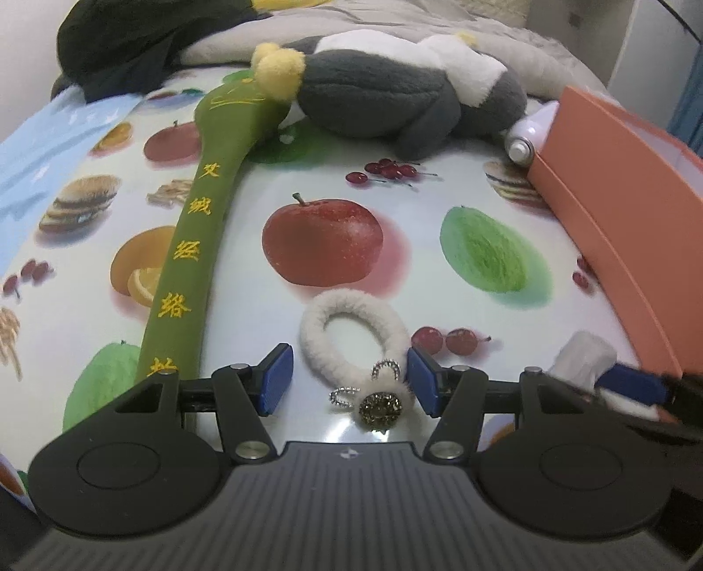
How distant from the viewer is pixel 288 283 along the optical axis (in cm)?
20.1

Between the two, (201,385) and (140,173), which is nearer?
(201,385)

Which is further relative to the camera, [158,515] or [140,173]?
[140,173]

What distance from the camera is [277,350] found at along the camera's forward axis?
13.8 centimetres

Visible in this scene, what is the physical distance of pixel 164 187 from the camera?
253 mm

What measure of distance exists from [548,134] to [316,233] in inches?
10.33

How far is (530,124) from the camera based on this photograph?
1.008 feet

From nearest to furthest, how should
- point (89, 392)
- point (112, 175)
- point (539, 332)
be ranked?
point (89, 392), point (539, 332), point (112, 175)

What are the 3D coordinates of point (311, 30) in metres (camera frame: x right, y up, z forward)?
(-0.069, 0.434, 0.463)

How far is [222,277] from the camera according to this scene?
199 millimetres

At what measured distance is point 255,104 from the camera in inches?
10.48

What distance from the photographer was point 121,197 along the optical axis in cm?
24.1

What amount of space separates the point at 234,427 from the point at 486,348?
0.154 metres

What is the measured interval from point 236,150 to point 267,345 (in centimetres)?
16.0

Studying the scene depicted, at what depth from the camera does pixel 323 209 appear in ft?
0.813

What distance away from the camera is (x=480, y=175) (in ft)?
1.020

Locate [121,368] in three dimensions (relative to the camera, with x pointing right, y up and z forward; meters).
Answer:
(-0.129, -0.052, 0.146)

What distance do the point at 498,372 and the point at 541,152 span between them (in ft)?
0.831

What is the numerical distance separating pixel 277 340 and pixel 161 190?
0.184m

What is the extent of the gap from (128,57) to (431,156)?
0.561 metres

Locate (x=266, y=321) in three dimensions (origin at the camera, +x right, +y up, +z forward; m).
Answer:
(-0.048, -0.026, 0.182)

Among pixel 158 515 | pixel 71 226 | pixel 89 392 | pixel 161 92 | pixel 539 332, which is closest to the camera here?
pixel 158 515

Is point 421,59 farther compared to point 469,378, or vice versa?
point 421,59
